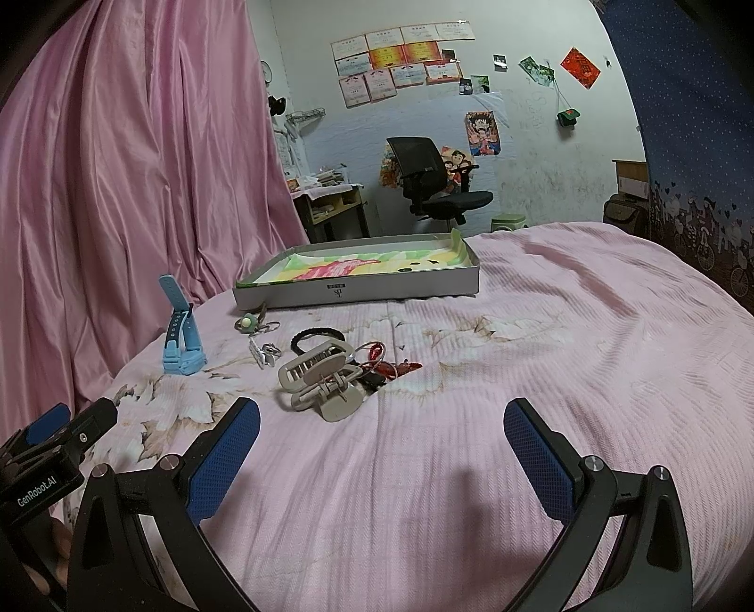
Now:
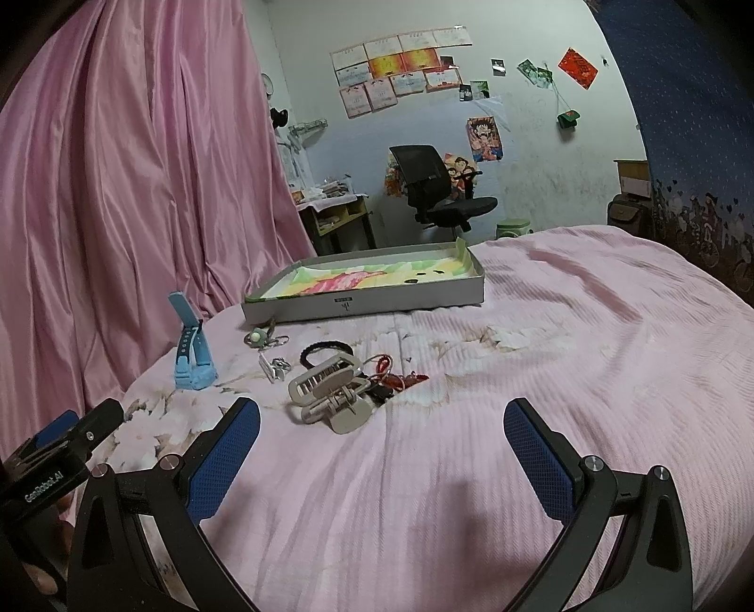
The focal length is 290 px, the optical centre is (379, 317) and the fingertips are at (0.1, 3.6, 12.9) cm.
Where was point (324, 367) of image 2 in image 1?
[315, 353]
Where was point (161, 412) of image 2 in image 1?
[149, 397]
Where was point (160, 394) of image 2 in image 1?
[148, 379]
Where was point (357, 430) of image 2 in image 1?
[348, 418]
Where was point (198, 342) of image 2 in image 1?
[187, 326]
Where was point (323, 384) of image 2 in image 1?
[313, 370]
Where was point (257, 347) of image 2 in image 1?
[247, 332]
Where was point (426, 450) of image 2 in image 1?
[419, 439]
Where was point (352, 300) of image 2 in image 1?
[345, 287]
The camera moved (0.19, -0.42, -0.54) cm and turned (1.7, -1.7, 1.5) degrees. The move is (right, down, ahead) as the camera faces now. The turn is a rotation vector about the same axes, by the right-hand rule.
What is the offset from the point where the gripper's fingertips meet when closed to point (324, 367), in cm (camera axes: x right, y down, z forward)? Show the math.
Same point in image 1: (315, 353)
Lens distortion: small
With the camera's turn undone = (315, 353) rotated by (-1.7, 1.7, -1.5) degrees = (325, 363)
Disparity in y = 363 - 367 = -4 px, too small to triangulate
Depth by eye ≈ 23.3 cm
Right of the camera = (x - centre x) * depth / focal length = (324 - 379) * 23.3 / 290 = -4.4 cm
Down from the camera = (y - centre y) * depth / focal length = (367 - 317) * 23.3 / 290 = 4.0 cm
Offset = (right, down, depth) - fingertips = (-4.4, 4.0, 23.3) - (0.1, 3.6, 12.9) = (-4.5, 0.4, 10.4) cm
Between the fingers? no
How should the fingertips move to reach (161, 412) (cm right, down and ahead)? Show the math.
Same point in image 1: (149, 397)
Lens distortion: too large to triangulate
Depth by eye ≈ 20.8 cm
Right of the camera ≈ -20.8 cm
Down from the camera ≈ 9.0 cm
Offset = (right, down, depth) - fingertips = (-20.8, 9.0, 20.8) - (0.1, 3.6, 12.9) = (-20.9, 5.4, 7.9) cm
Between the fingers? no
